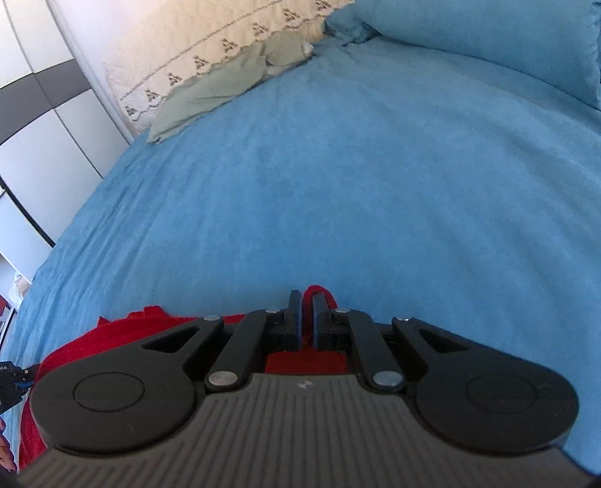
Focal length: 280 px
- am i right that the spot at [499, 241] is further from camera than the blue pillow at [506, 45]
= No
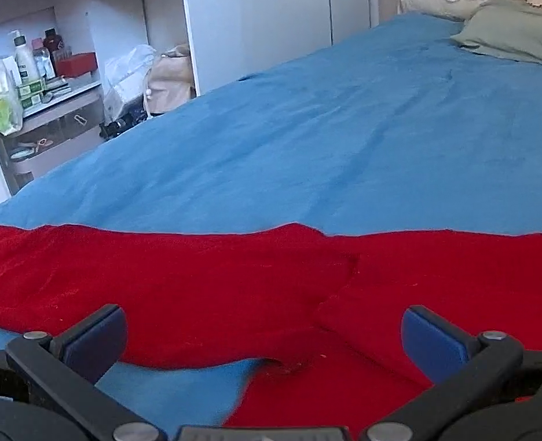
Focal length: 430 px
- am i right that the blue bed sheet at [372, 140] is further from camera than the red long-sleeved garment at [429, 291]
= Yes
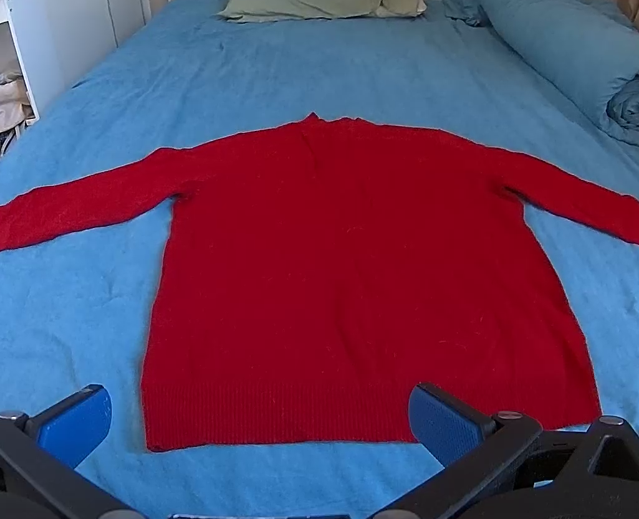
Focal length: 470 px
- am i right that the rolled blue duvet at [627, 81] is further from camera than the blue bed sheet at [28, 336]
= Yes
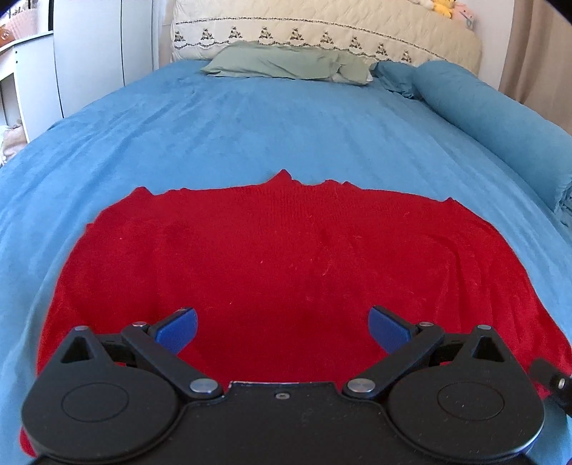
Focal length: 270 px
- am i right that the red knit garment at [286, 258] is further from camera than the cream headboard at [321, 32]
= No
